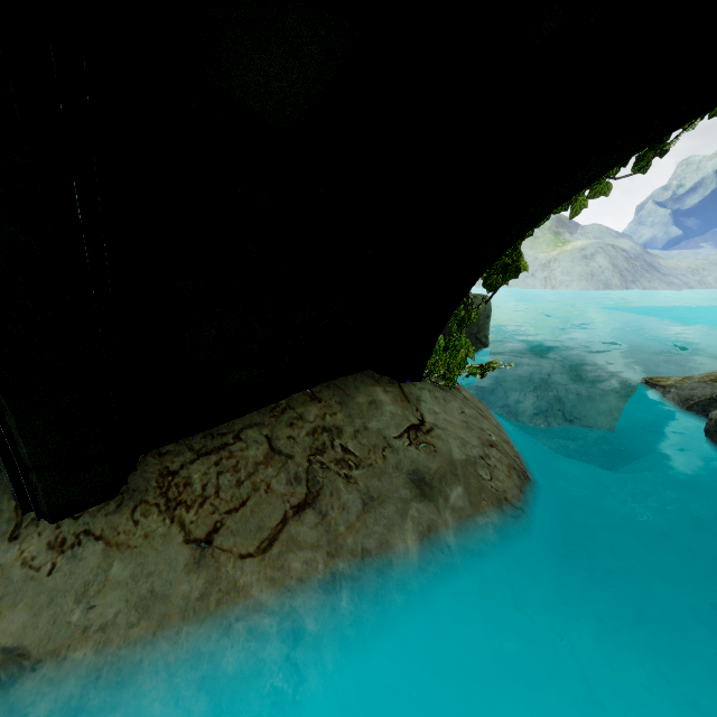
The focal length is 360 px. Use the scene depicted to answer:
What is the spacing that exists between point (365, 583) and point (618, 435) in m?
7.16

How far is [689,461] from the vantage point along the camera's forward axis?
5.36 metres

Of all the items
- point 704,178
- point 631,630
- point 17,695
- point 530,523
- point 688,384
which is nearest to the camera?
point 17,695

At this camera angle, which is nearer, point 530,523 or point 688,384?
point 530,523

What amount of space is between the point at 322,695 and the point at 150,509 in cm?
180

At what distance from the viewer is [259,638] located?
243 centimetres

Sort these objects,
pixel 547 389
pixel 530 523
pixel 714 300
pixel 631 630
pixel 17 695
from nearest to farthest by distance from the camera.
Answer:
1. pixel 17 695
2. pixel 631 630
3. pixel 530 523
4. pixel 547 389
5. pixel 714 300

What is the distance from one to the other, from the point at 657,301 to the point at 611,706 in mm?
38194

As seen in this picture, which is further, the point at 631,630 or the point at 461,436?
the point at 461,436

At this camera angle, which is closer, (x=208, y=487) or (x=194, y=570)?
(x=194, y=570)

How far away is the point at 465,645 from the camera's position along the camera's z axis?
267 cm

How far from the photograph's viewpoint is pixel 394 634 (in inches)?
103

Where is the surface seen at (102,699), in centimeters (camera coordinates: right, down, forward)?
(-149, 199, 209)

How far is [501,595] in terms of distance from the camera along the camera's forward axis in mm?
3004

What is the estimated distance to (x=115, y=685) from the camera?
2.14m

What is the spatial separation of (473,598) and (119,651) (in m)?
2.53

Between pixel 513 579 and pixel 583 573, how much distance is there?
815mm

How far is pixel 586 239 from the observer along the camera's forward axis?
40562 mm

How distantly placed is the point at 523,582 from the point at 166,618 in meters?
2.83

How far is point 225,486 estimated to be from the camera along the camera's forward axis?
309 cm

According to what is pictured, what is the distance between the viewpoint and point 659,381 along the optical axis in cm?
700

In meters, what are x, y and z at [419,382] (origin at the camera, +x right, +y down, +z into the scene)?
(0.79, 0.31, 4.63)

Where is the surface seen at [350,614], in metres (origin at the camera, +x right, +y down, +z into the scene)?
(-0.06, 1.88, 2.64)
